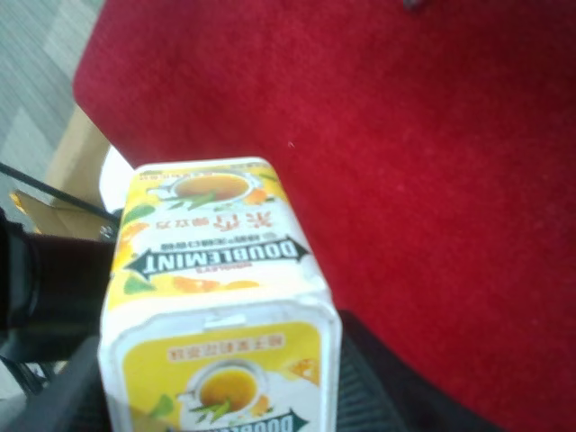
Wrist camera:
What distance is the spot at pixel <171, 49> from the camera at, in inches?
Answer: 20.9
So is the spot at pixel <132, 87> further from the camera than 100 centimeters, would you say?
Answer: No.
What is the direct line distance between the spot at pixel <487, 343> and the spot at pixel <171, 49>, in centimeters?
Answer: 39.0
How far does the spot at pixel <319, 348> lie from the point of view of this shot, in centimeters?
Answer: 9.9
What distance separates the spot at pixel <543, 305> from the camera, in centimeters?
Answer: 30.4
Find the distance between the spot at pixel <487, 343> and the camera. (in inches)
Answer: 12.6
